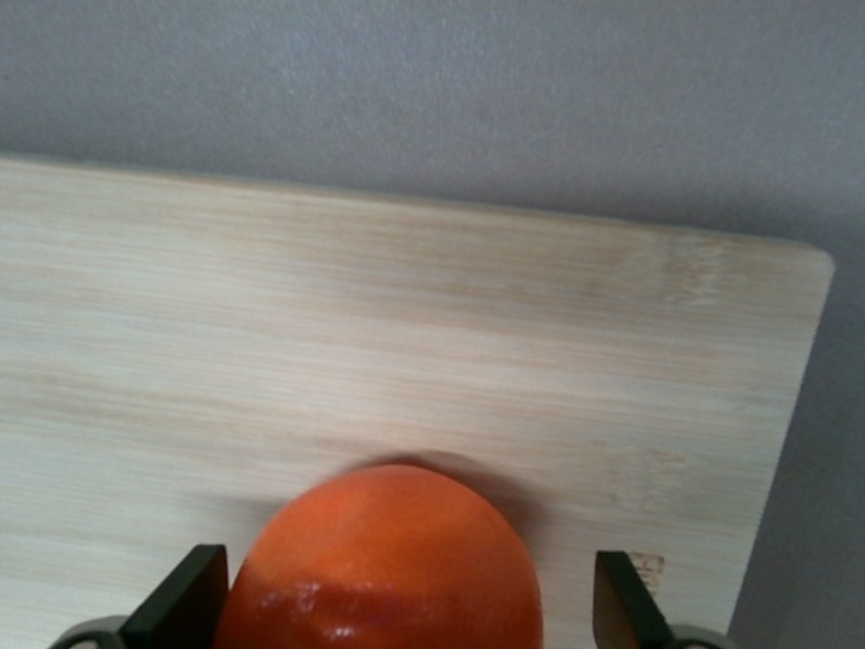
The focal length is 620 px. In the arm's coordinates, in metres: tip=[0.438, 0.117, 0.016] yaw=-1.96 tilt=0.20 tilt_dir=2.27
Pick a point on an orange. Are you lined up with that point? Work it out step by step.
Orange: pixel (379, 595)
Spot straight below the gripper: (412, 584)
Offset right in the image ≈ -0.001 m
Offset up in the image ≈ 0.023 m
Image right, in the arm's axes = (cos(yaw), sin(yaw)) = (cos(-1.96), sin(-1.96)) = (-0.379, -0.925)
Image up, in the arm's axes = (-sin(yaw), cos(yaw)) = (0.925, -0.379)
Move = offset right × image right + offset up × image up = -0.001 × (-0.379, -0.925) + 0.023 × (0.925, -0.379) = (0.022, -0.008) m
Target = tip + move = (0.438, 0.117) + (0.022, -0.008) = (0.460, 0.109) m
Distance to move = √(0.022² + (-0.008)²) = 0.023 m
Lined up (within 0.02 m)? 0.023 ≥ 0.02, so no
